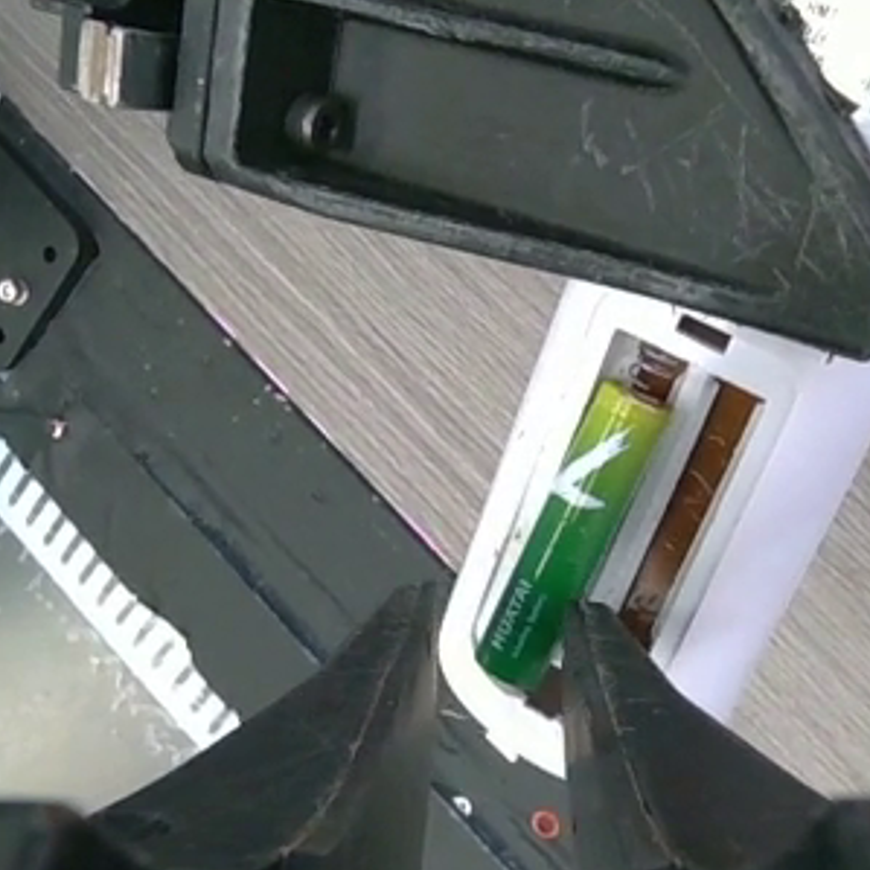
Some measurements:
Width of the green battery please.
1.0 cm
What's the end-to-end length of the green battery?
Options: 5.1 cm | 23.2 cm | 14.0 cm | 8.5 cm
5.1 cm
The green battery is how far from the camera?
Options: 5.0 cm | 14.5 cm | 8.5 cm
14.5 cm
